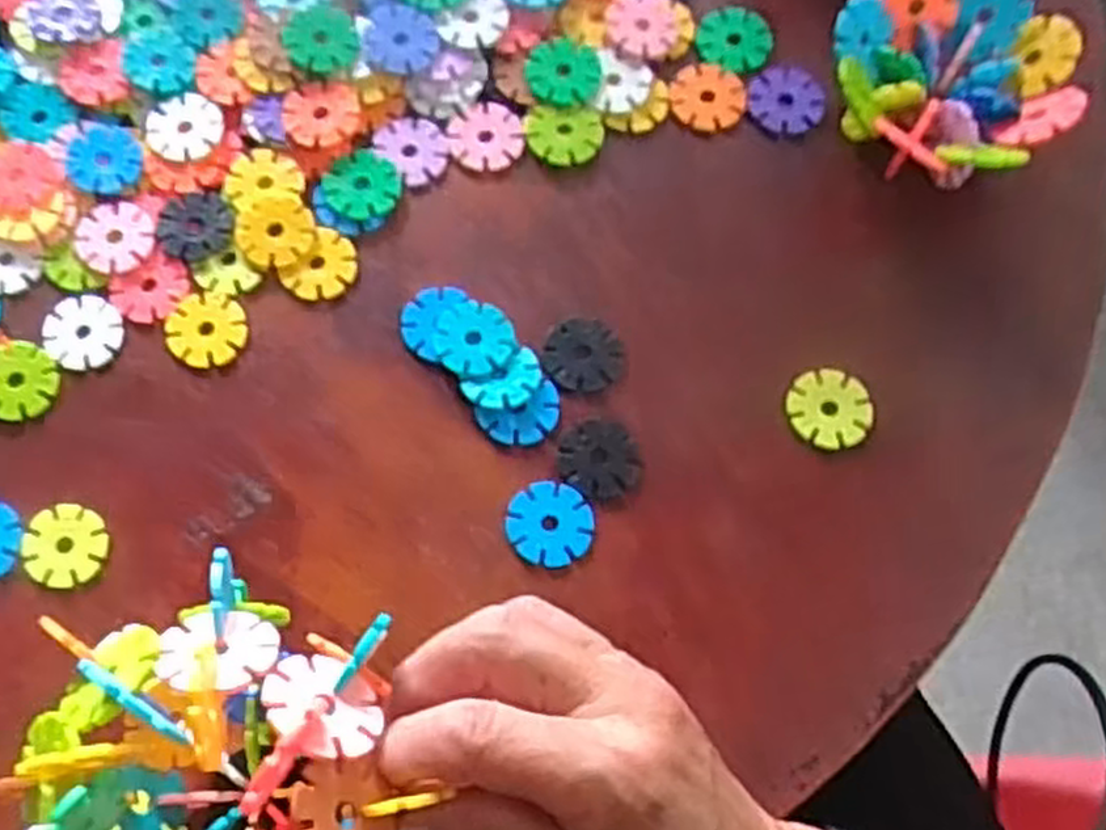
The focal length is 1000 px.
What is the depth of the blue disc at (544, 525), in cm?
37.1
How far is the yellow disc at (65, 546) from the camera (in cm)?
37.8
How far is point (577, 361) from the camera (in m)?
0.388
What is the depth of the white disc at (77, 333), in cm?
40.2
